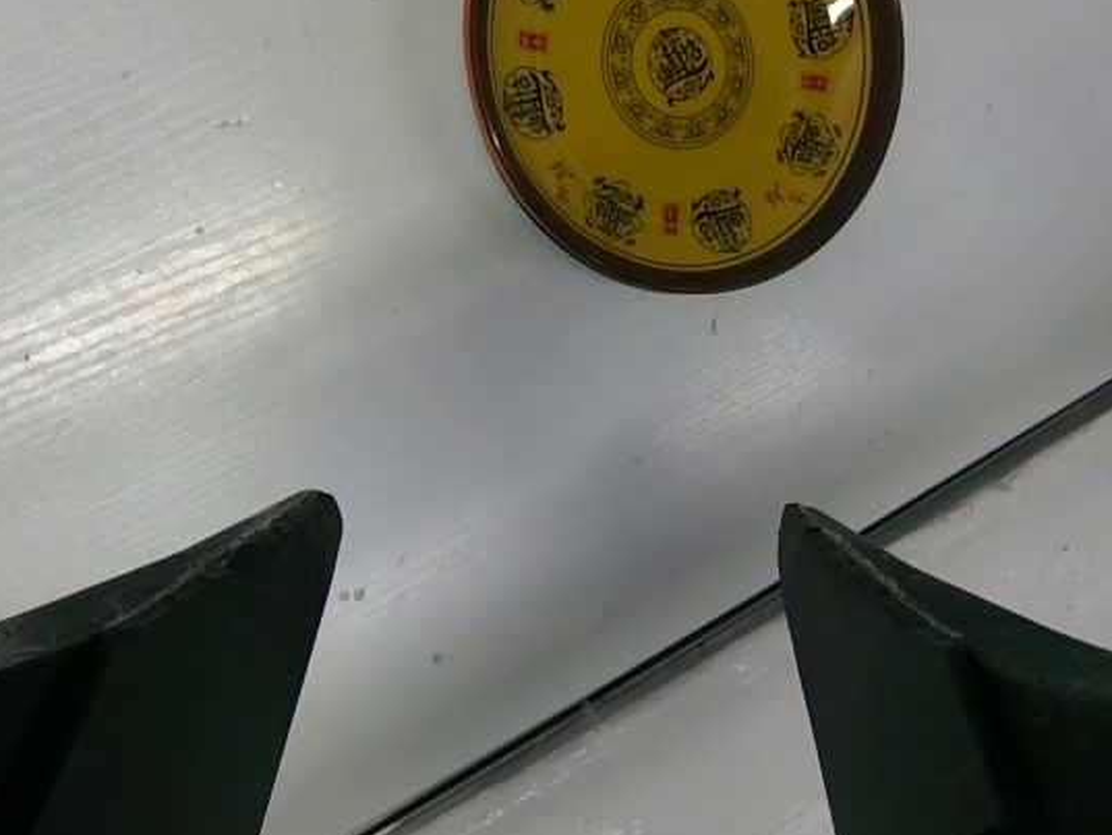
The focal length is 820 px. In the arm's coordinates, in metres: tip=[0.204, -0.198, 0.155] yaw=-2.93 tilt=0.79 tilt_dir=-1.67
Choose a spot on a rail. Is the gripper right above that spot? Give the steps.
Rail: pixel (918, 512)
Spot straight below the gripper: (449, 419)
Error right in the picture ≈ 0.199 m
Error up in the picture ≈ -0.045 m
Picture right, in the arm's axes = (cos(yaw), sin(yaw)) = (cos(-2.93), sin(-2.93)) = (-0.978, -0.210)
Picture up, in the arm's axes = (-sin(yaw), cos(yaw)) = (0.210, -0.978)
Move = error right × picture right + error up × picture up = 0.199 × (-0.978, -0.210) + (-0.045) × (0.210, -0.978) = (-0.204, 0.002) m
Target = tip + move = (0.204, -0.198) + (-0.204, 0.002) = (0.000, -0.196) m
Length of the move = √((-0.204)² + 0.002²) = 0.204 m
Lined up (within 0.02 m)? 0.204 ≥ 0.02, so no
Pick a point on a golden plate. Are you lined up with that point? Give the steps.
Golden plate: pixel (684, 88)
Spot straight below the gripper: (449, 419)
Error right in the picture ≈ 0.077 m
Error up in the picture ≈ 0.112 m
Picture right, in the arm's axes = (cos(yaw), sin(yaw)) = (cos(-2.93), sin(-2.93)) = (-0.978, -0.210)
Picture up, in the arm's axes = (-sin(yaw), cos(yaw)) = (0.210, -0.978)
Move = error right × picture right + error up × picture up = 0.077 × (-0.978, -0.210) + 0.112 × (0.210, -0.978) = (-0.052, -0.126) m
Target = tip + move = (0.204, -0.198) + (-0.052, -0.126) = (0.152, -0.324) m
Length of the move = √((-0.052)² + (-0.126)²) = 0.136 m
Lined up (within 0.02 m)? 0.136 ≥ 0.02, so no
